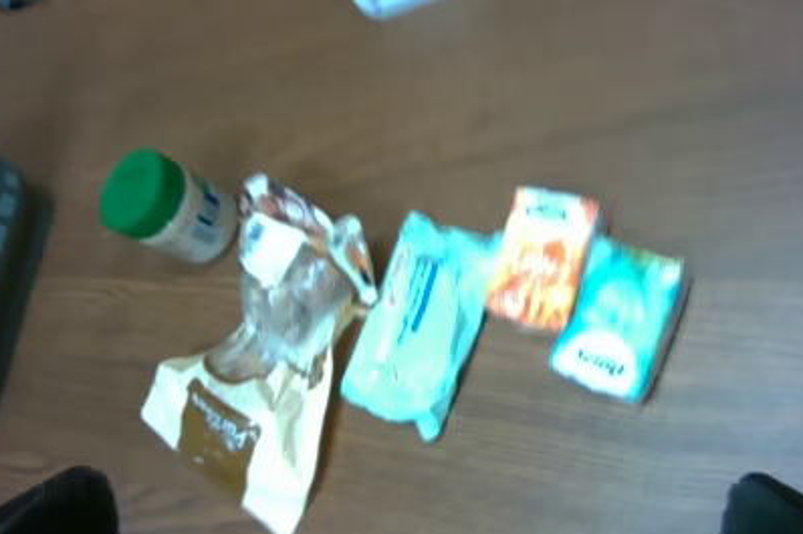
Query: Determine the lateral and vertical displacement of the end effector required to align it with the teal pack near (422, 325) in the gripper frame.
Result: To line the gripper up with the teal pack near (422, 325) in its own frame, it should move 0.3 cm to the left and 12.8 cm down.
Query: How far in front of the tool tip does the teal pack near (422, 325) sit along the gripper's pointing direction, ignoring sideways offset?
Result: Along the tool axis, the teal pack near (422, 325) sits beyond the tool tip by 27.5 cm.
